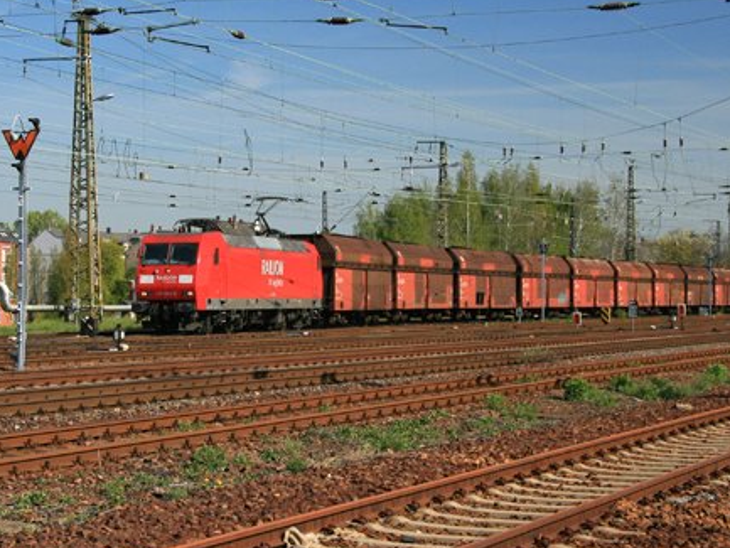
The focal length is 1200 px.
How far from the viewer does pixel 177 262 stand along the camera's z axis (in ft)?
114

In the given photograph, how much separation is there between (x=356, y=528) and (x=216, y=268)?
25.7 meters

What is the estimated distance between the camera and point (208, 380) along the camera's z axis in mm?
21004

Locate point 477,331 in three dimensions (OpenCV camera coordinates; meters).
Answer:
(4.13, 2.12, 44.76)

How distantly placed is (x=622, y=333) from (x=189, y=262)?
64.7 ft

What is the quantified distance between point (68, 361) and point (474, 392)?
8414 mm

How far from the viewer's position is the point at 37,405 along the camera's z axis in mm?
16897

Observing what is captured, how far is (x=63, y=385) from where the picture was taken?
20.6m

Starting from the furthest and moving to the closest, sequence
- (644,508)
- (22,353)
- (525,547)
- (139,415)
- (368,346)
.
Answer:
(368,346)
(22,353)
(139,415)
(644,508)
(525,547)

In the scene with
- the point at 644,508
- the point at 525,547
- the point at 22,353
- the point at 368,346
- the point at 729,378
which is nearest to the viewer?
the point at 525,547

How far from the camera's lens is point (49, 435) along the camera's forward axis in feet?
46.1

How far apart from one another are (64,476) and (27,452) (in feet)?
4.39

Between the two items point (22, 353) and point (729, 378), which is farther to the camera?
point (729, 378)

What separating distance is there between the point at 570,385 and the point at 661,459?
319 inches

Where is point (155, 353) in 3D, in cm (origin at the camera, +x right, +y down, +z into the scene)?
(-484, 184, 2754)

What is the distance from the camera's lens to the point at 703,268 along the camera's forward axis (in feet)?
245

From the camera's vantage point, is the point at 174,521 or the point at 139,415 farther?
the point at 139,415

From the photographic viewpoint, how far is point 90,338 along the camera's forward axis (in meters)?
33.1

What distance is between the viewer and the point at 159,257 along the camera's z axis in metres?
35.1

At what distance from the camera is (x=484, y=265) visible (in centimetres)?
5377

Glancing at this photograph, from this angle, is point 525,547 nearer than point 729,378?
Yes

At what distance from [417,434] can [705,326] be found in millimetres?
41549

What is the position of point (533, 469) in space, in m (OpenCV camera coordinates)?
(1.80, 2.10, 13.05)
